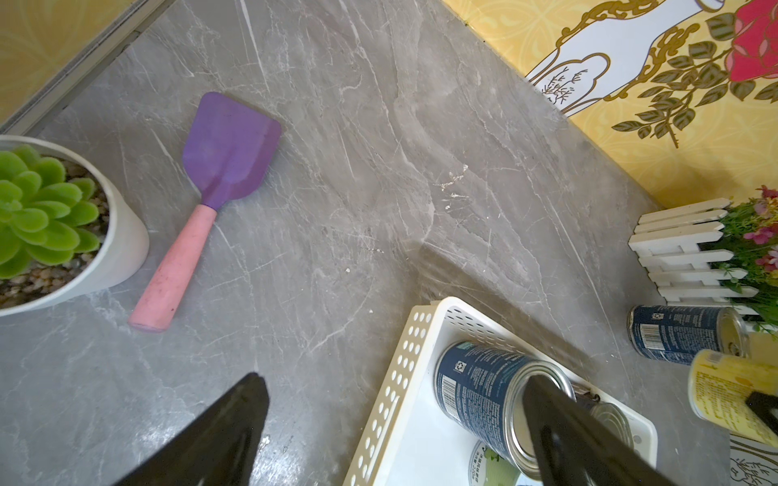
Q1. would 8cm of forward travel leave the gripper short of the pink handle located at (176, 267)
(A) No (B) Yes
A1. (B)

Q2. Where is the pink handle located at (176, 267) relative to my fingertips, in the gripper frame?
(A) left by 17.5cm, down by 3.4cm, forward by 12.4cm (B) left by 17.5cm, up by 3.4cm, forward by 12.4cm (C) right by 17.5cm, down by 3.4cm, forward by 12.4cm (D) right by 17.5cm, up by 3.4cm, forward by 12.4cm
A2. (A)

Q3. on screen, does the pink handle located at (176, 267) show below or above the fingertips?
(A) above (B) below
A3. (A)

